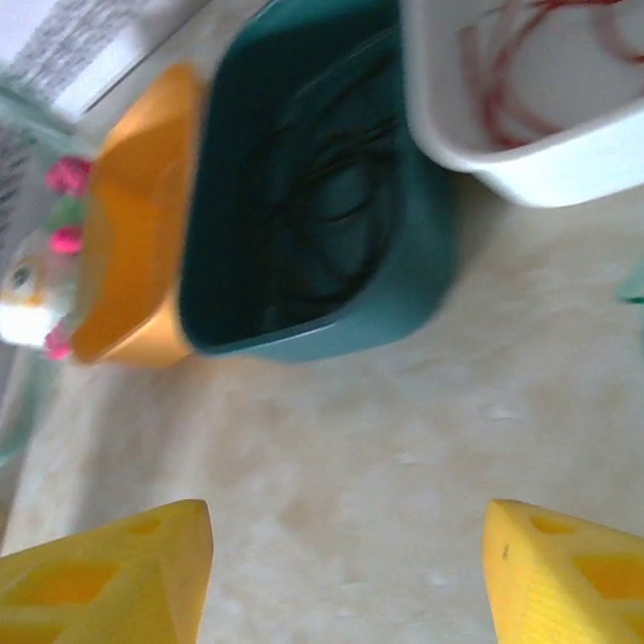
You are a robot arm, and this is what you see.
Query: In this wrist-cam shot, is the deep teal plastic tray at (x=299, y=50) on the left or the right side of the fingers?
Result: left
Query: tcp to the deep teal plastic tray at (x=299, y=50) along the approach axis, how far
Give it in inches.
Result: 13.1 inches
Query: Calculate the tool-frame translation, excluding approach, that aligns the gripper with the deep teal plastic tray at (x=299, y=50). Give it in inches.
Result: 1.1 inches left and 3.4 inches up
